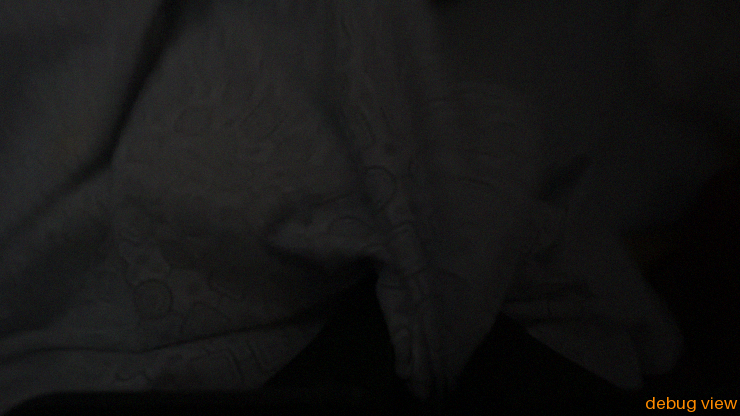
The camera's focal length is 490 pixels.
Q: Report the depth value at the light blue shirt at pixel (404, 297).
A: approx. 3.0 inches
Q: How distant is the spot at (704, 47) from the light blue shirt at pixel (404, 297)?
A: approx. 10.0 inches
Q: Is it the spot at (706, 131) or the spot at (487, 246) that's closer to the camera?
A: the spot at (487, 246)
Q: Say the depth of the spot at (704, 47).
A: approx. 9.7 inches
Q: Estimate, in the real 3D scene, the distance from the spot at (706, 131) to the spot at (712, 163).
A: approx. 0.7 inches
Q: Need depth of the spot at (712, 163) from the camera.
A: approx. 10.1 inches
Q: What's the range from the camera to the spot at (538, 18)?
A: approx. 9.3 inches
